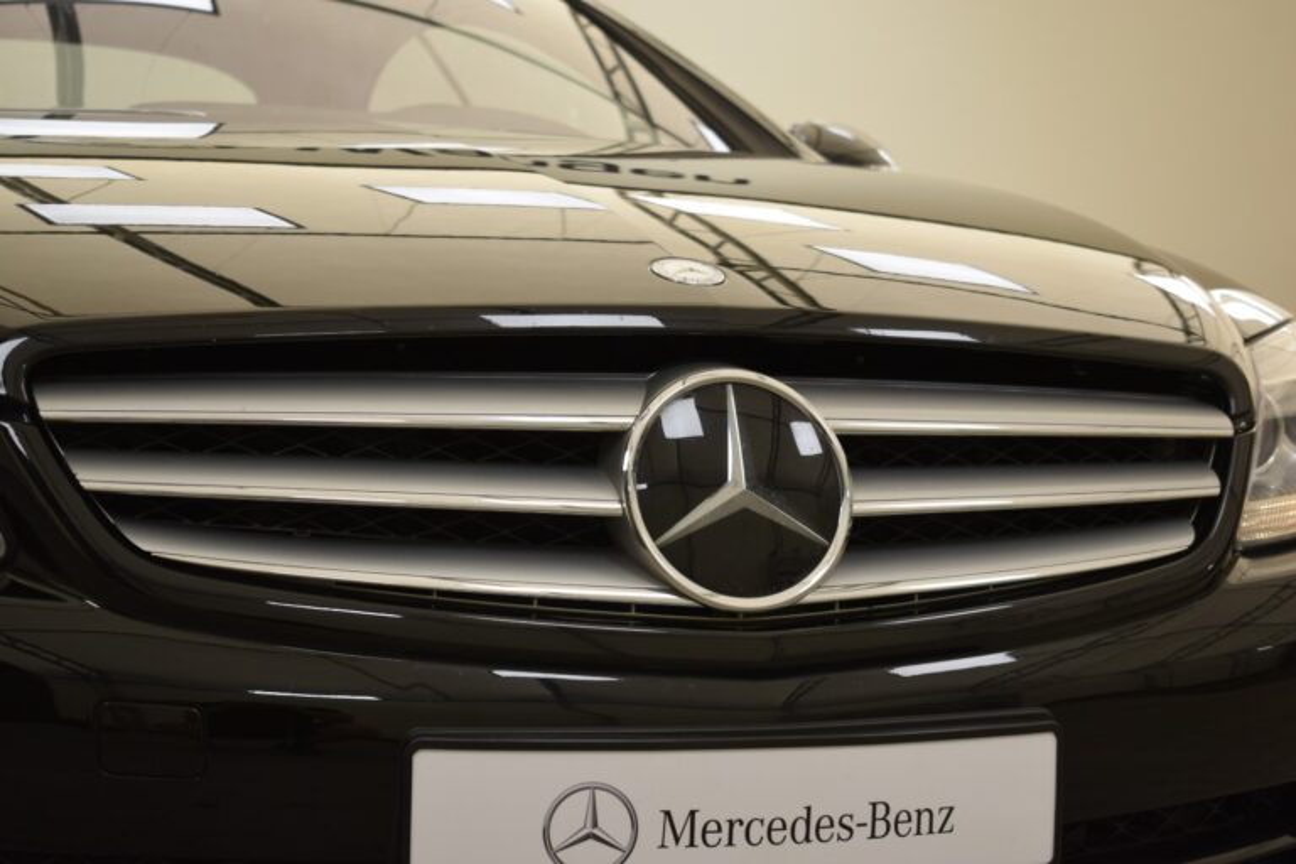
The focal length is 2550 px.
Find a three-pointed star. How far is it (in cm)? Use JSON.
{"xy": [736, 493], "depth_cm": 191.7}
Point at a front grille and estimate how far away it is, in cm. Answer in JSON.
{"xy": [559, 488], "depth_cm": 193.4}
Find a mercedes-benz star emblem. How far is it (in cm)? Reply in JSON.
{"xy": [736, 490], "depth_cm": 191.7}
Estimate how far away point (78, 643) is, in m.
1.81
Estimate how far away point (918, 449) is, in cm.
210.9
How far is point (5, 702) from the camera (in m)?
1.79
